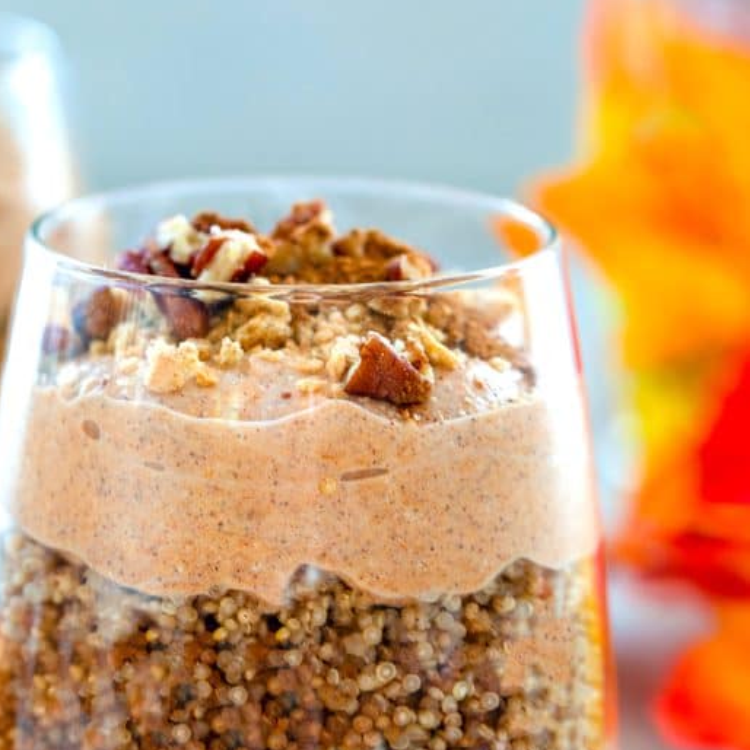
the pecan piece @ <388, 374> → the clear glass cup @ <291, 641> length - 1.4 in.
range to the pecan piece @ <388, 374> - 15.3 in.
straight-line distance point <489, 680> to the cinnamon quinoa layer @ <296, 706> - 1.0 in.
